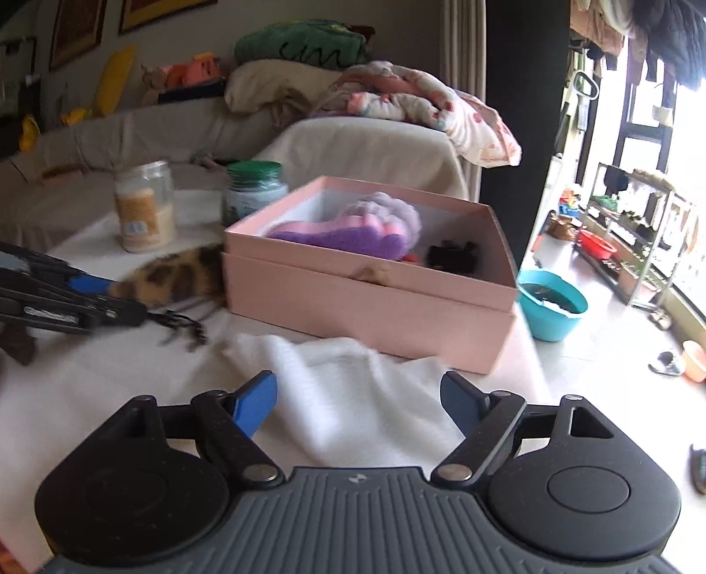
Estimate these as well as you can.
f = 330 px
Please tell me the depth of the teal basin at column 552, row 309 as seen from the camera. [inches] No need to be exact. Return JSON.

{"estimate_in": 40}

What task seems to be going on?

Tidying items into a box

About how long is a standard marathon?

About 42 kilometres

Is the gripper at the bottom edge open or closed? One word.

Open

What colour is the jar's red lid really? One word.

Green

